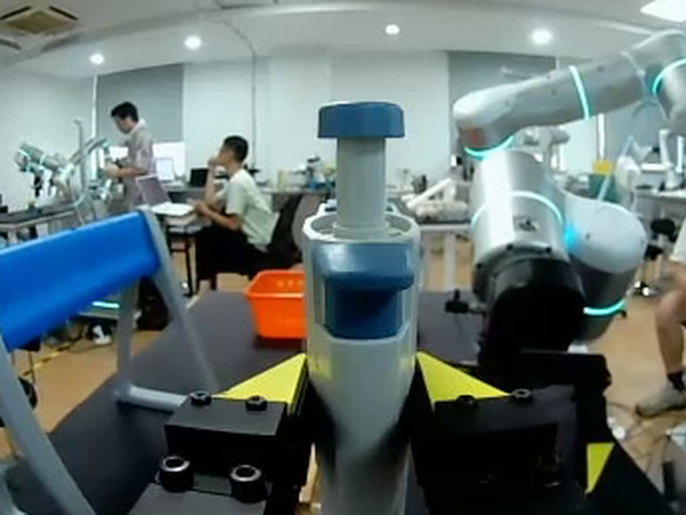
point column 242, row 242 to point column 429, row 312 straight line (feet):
6.8
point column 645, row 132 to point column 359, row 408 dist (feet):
22.6
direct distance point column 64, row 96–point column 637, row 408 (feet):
23.1
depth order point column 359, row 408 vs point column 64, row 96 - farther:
point column 64, row 96
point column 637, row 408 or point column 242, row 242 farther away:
point column 242, row 242
